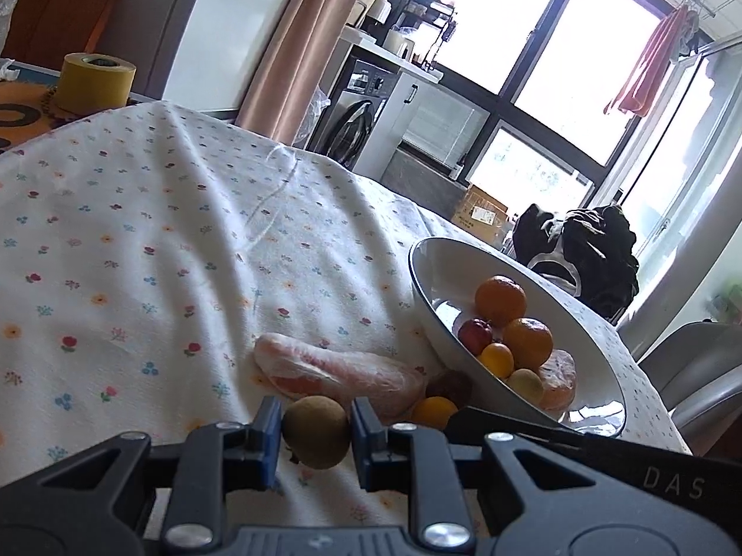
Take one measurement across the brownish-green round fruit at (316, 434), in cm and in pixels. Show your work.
Actual span ≈ 2.3 cm
Opposite edges: (309, 396), (323, 469)
Span in pixels = sqrt((323 - 309)^2 + (469 - 396)^2) = 74 px
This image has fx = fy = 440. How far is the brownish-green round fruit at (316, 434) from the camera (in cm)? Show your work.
Depth = focal length * actual span / span in pixels = 440 * 2.3 / 74 = 13.7 cm
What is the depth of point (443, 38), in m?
2.342
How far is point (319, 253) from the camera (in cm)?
32.0
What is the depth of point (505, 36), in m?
2.266
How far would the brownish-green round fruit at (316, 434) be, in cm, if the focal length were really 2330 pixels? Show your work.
Depth = focal length * actual span / span in pixels = 2330 * 2.3 / 74 = 72.4 cm
